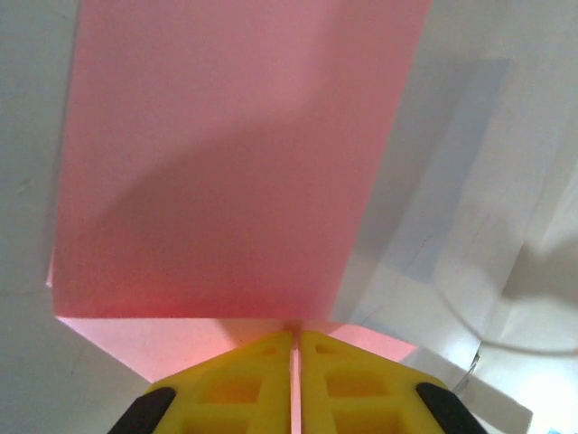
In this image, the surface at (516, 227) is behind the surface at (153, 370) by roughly 33.6 centimetres.
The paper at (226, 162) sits 8.2 centimetres from the camera.
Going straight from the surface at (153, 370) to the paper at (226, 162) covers 5.5 centimetres.
